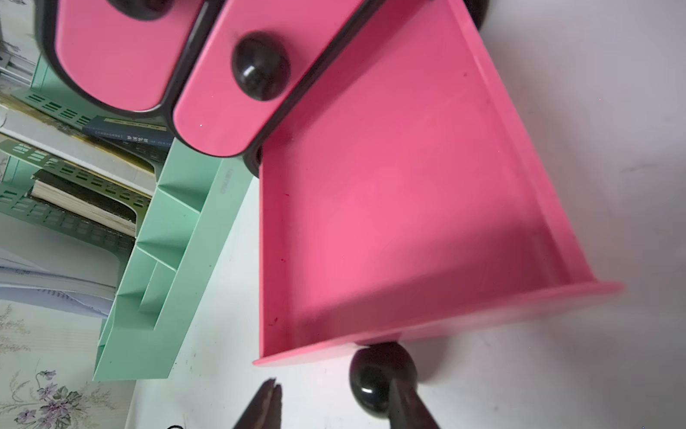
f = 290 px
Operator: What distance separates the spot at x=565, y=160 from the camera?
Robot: 12.5 centimeters
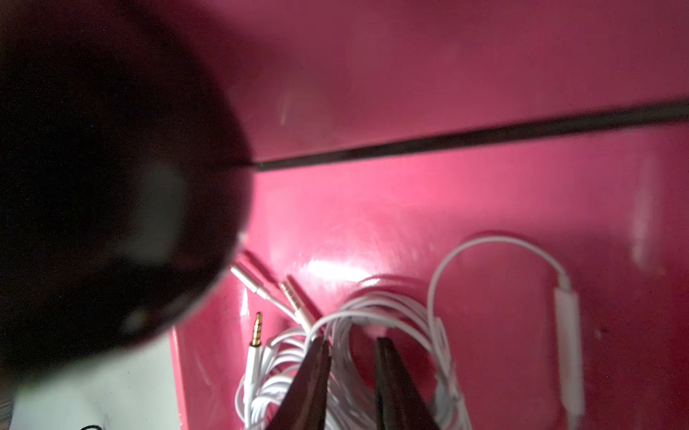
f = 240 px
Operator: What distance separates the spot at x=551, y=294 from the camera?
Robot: 7.6 centimeters
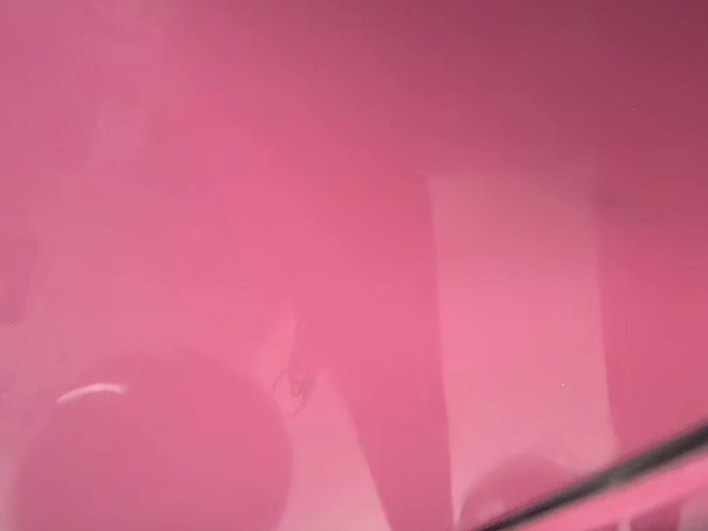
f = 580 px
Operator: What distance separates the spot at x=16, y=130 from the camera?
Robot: 5.1 centimeters
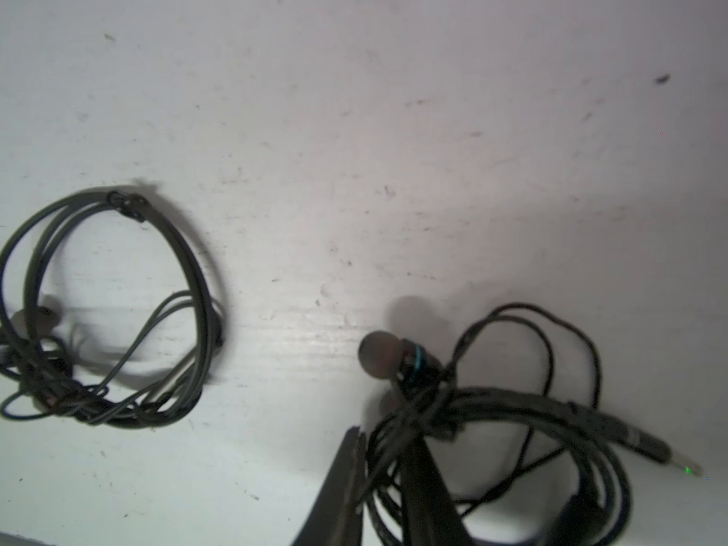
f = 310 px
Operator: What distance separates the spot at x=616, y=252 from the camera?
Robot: 7.3 centimeters
